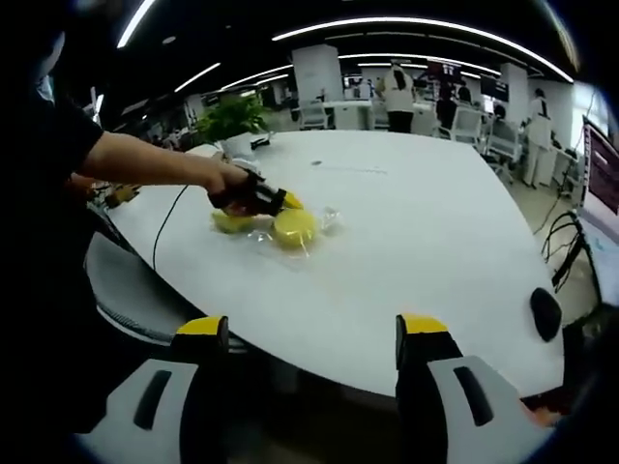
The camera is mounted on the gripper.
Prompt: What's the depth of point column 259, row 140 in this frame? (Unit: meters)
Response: 1.089 m

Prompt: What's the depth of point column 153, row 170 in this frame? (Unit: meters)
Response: 0.255 m

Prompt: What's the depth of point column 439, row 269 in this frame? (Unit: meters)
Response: 0.282 m

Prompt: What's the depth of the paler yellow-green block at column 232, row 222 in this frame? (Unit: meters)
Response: 0.434 m

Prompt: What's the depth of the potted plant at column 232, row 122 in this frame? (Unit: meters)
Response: 0.764 m

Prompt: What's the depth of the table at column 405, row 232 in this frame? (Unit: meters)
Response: 0.364 m

